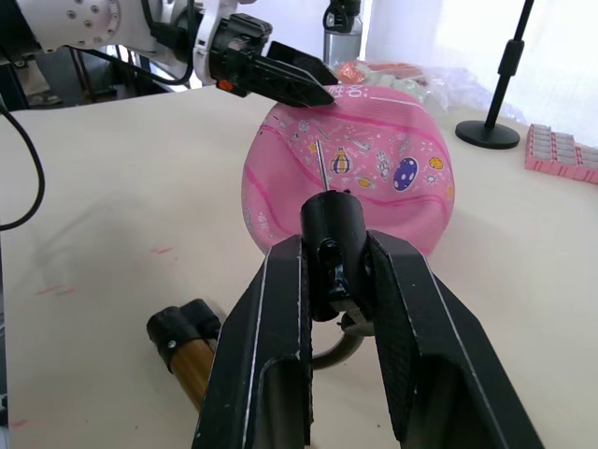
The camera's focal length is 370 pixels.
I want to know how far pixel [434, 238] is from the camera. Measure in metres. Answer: Around 0.257 m.
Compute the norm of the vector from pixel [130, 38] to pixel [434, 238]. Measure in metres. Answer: I get 0.278 m.
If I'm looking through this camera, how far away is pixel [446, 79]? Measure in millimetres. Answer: Approximately 622 mm.
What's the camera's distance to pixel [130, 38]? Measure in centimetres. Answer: Looks like 28.7 cm.
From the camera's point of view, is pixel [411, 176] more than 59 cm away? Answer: nope
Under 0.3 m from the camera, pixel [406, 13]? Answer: nope
